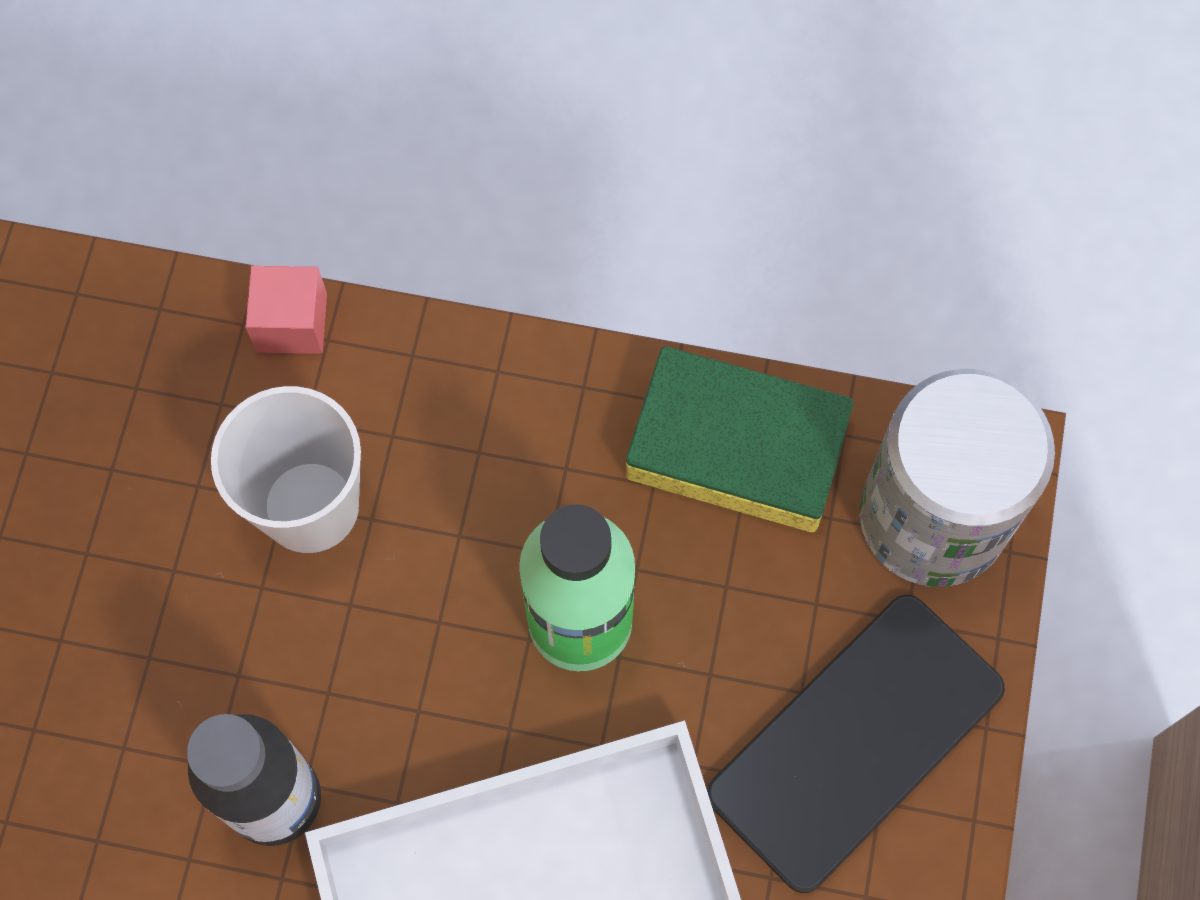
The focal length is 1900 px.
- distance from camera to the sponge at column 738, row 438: 93 centimeters
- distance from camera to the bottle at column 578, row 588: 81 centimeters
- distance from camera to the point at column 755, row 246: 176 centimeters
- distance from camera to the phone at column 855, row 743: 90 centimeters
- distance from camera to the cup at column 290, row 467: 95 centimeters
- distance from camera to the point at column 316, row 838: 87 centimeters
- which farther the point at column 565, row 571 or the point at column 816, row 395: the point at column 816, row 395
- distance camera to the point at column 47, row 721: 91 centimeters
